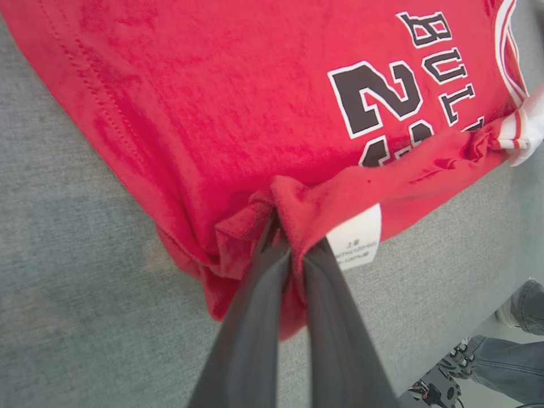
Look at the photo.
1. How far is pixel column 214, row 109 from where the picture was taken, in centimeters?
Roughly 12.9cm
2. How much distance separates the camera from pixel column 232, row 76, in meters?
Roughly 0.133m
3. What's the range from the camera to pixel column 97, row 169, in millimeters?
Roughly 112mm
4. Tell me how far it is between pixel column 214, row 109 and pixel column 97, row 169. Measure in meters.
Roughly 0.056m
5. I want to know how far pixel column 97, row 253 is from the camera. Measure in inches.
Roughly 4.4in
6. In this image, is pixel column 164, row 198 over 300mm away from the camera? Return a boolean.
False
